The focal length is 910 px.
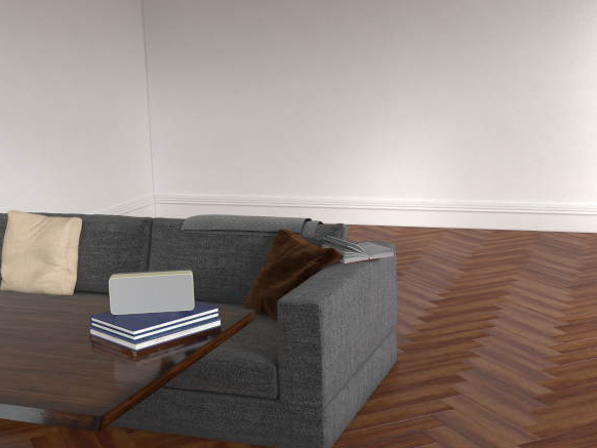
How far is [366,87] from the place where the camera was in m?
8.51

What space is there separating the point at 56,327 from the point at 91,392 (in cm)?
67

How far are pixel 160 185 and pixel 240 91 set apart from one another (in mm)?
1348

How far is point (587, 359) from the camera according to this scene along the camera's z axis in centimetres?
482

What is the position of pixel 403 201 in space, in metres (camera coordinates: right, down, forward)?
(0.99, -0.21, 8.59)

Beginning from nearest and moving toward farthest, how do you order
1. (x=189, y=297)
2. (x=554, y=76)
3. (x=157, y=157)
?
1. (x=189, y=297)
2. (x=554, y=76)
3. (x=157, y=157)

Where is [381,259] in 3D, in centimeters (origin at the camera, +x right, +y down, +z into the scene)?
(41, 18, 451)

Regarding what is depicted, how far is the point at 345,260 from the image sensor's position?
4.30 metres

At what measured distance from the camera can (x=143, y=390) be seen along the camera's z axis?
2.47m

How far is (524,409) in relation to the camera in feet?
13.7

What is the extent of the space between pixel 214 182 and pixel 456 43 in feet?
9.10

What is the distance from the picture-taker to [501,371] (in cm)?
468

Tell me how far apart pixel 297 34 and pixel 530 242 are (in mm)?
2922

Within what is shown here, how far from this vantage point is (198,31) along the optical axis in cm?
899

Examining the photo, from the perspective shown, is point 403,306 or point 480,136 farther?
point 480,136

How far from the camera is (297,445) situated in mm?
3803

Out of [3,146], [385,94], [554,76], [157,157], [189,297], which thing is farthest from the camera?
[157,157]

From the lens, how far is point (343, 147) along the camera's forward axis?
28.5 feet

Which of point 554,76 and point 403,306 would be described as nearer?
point 403,306

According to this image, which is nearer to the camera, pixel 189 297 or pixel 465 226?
pixel 189 297

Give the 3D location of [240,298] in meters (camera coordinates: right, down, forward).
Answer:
(-0.30, 0.39, 4.70)

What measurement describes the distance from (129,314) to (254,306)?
1509mm

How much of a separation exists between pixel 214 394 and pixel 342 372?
0.56 m
